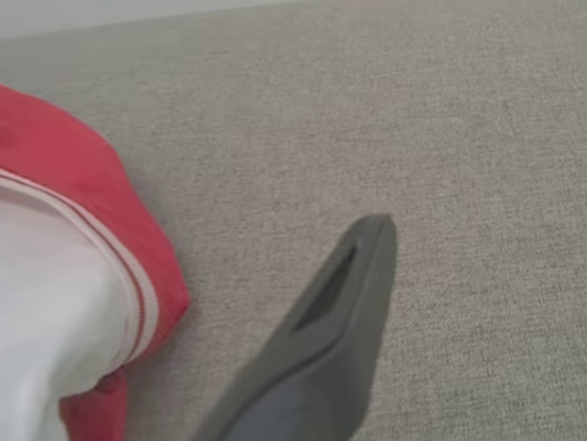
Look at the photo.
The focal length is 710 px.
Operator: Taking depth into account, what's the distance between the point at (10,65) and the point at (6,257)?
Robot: 28cm.
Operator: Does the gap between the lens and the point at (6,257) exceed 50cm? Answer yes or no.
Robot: No.
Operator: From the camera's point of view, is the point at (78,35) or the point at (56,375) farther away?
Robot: The point at (78,35).
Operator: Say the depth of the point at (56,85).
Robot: 42cm.
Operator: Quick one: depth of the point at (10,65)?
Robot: 46cm.
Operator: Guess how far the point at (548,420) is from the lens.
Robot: 20cm.
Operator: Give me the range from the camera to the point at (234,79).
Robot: 38cm.
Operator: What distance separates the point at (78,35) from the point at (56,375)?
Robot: 34cm.
